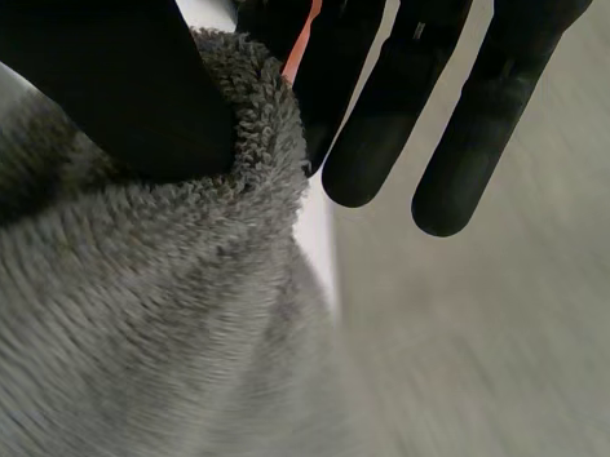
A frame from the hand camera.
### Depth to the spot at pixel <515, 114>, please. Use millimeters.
About 122 millimeters.

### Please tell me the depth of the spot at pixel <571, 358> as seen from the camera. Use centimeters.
About 56 centimeters.

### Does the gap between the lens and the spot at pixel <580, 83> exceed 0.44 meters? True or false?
True.

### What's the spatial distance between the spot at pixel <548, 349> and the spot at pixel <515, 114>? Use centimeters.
About 53 centimeters.

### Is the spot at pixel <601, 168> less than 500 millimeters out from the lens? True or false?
False.

